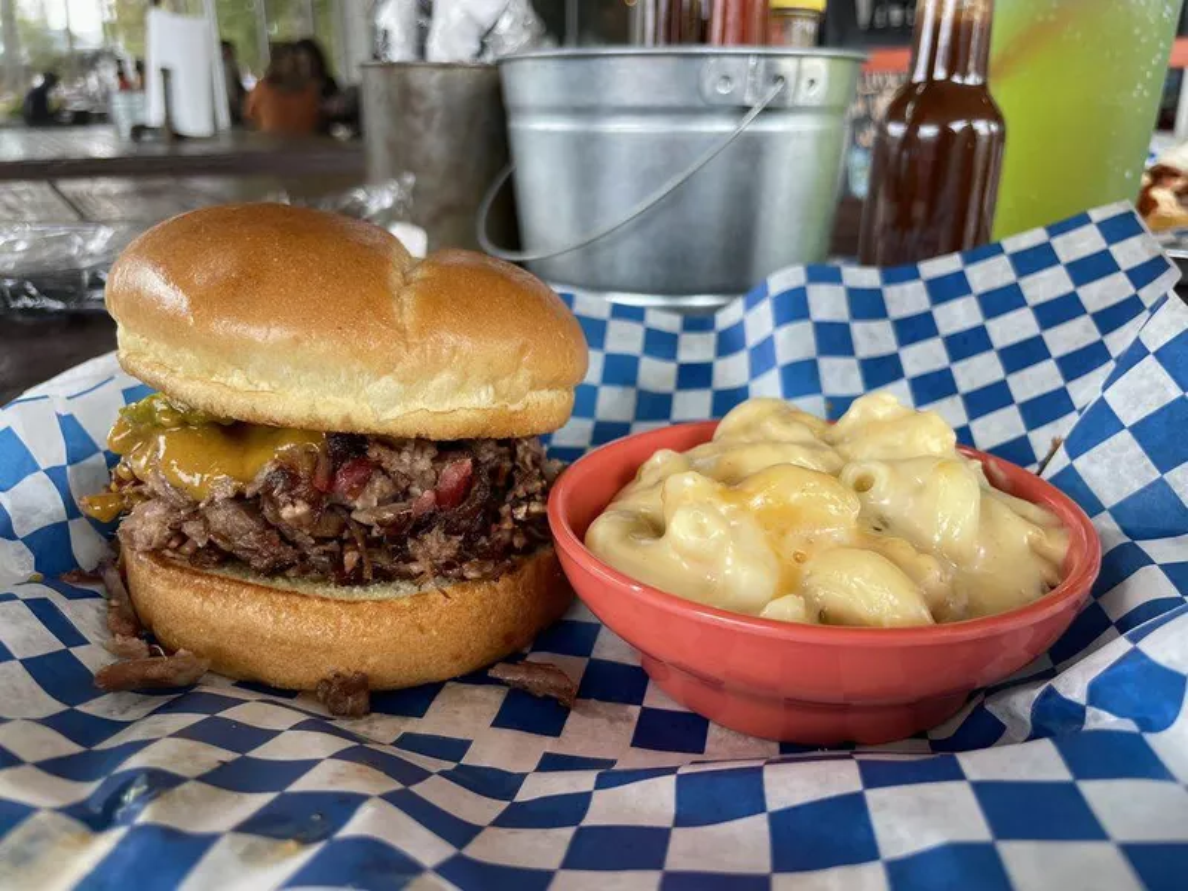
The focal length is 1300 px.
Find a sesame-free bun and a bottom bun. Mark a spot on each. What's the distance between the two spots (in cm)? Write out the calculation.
Sesame-free bun: pixel (342, 328), depth ≈ 29.0 cm
Bottom bun: pixel (346, 624), depth ≈ 29.7 cm
Difference across the image ≈ 6.7 cm
Depth difference = 29.7 - 29.0 = 0.7 cm
Distance = sqrt(difference across the image^2 + depth difference^2) = sqrt(6.7^2 + 0.7^2) = 6.7 cm
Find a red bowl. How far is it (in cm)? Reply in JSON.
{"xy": [798, 654], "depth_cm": 25.9}
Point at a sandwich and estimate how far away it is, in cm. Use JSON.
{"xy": [333, 449], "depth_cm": 30.5}
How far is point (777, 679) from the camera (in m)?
0.265
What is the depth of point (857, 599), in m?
0.264
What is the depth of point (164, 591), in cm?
30.3
